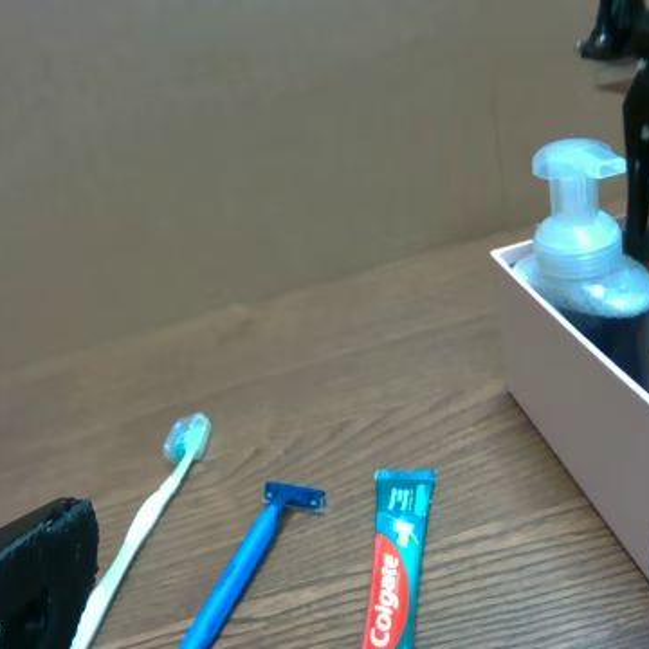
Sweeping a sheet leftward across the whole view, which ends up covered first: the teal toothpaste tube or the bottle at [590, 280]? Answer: the bottle
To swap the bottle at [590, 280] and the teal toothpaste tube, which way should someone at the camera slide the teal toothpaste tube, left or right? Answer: right
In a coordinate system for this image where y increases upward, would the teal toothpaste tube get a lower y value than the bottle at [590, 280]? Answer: yes
